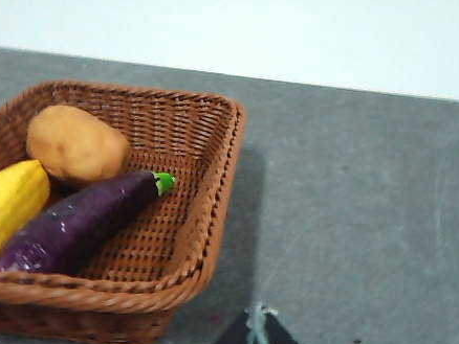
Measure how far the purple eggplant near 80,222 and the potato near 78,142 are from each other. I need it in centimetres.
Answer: about 8.2 cm
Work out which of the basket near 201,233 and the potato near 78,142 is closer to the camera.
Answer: the basket
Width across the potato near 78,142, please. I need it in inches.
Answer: about 2.1 in
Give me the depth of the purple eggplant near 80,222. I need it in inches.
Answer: about 11.2 in
